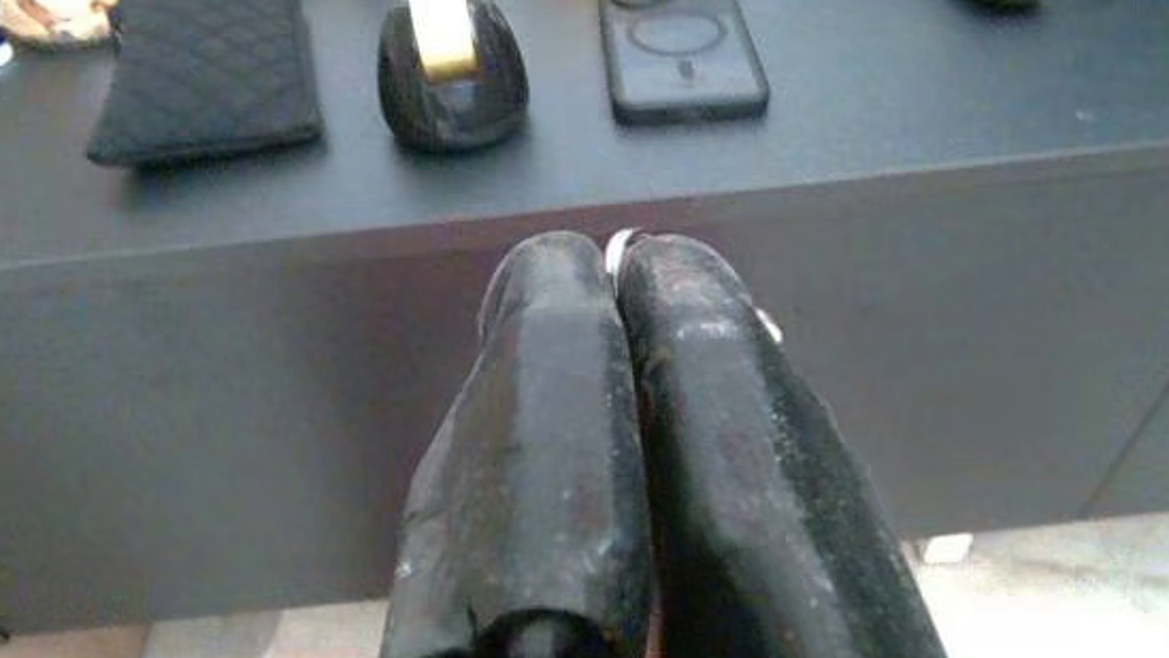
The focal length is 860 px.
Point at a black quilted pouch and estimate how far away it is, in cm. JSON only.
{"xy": [207, 71], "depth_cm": 41.7}
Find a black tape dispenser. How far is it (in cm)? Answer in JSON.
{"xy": [452, 71], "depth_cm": 37.4}
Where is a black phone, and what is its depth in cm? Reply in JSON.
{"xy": [680, 45], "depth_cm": 42.7}
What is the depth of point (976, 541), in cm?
82.6
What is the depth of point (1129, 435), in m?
0.496
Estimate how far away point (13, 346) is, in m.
0.385
